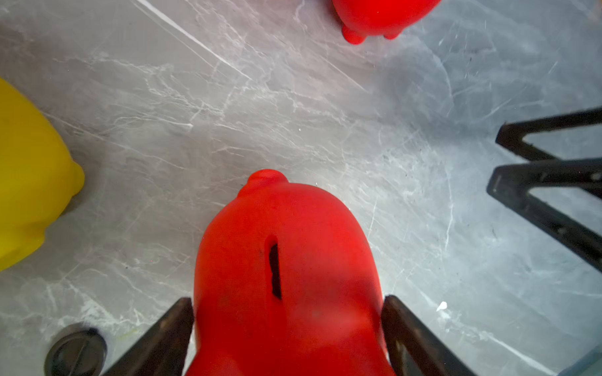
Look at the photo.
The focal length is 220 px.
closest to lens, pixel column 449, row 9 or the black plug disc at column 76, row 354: The black plug disc at column 76, row 354
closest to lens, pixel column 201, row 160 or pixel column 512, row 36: Pixel column 201, row 160
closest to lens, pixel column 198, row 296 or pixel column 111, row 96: Pixel column 198, row 296
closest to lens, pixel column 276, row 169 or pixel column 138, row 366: Pixel column 138, row 366
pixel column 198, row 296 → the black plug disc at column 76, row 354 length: 14.8 centimetres
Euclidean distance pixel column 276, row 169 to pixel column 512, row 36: 38.1 centimetres
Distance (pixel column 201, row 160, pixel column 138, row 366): 15.3 centimetres
